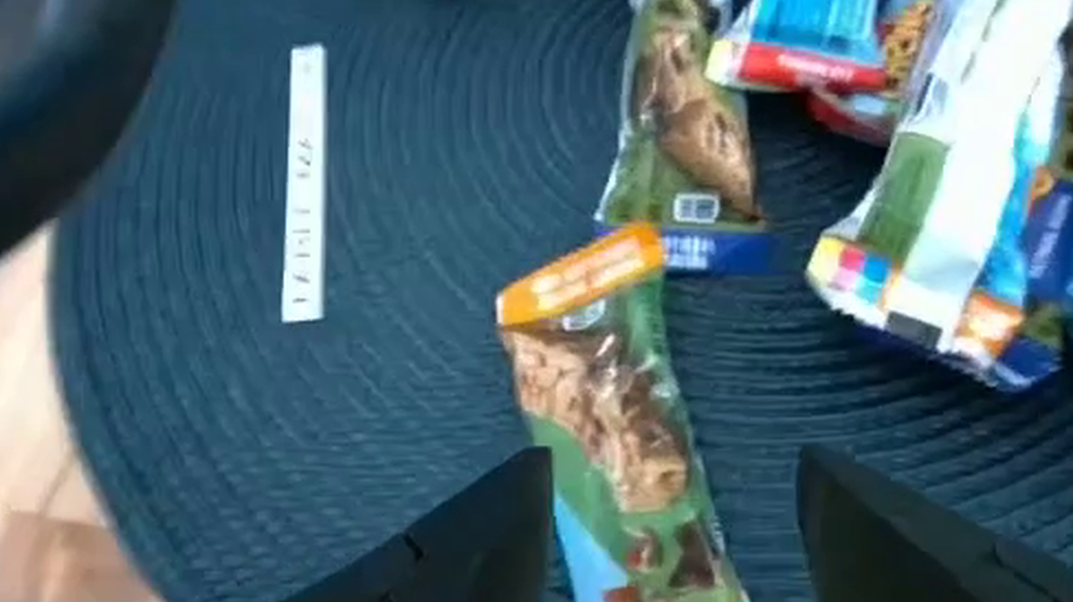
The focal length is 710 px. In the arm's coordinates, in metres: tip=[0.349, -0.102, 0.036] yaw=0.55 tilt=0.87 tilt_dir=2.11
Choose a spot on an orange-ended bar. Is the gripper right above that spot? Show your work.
Orange-ended bar: at (632, 506)
Going straight down, the gripper lands at: (670, 521)
Gap right in the image ≈ -0.006 m
Gap up in the image ≈ 0.003 m
Image right, in the arm's axes = (cos(yaw), sin(yaw)) = (cos(0.55), sin(0.55)) = (0.853, 0.523)
Image up, in the arm's axes = (-sin(yaw), cos(yaw)) = (-0.523, 0.853)
Move = gap right · image right + gap up · image up = -0.006 · (0.853, 0.523) + 0.003 · (-0.523, 0.853) = (-0.007, -0.001) m
Goal = tip + move = (0.349, -0.102) + (-0.007, -0.001) = (0.342, -0.103) m
Distance to move = √((-0.007)² + (-0.001)²) = 0.007 m
Lined up (within 0.02 m)? 0.007 < 0.02, so yes
